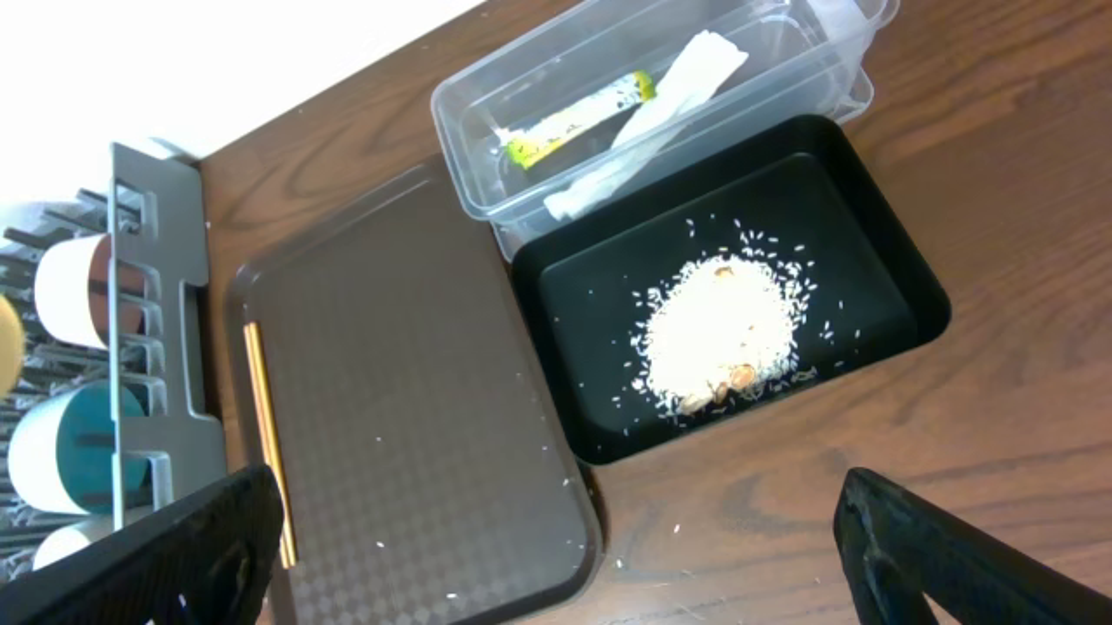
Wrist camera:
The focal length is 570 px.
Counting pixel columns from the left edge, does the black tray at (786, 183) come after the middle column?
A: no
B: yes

B

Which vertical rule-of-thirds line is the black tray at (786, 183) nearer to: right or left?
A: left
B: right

B

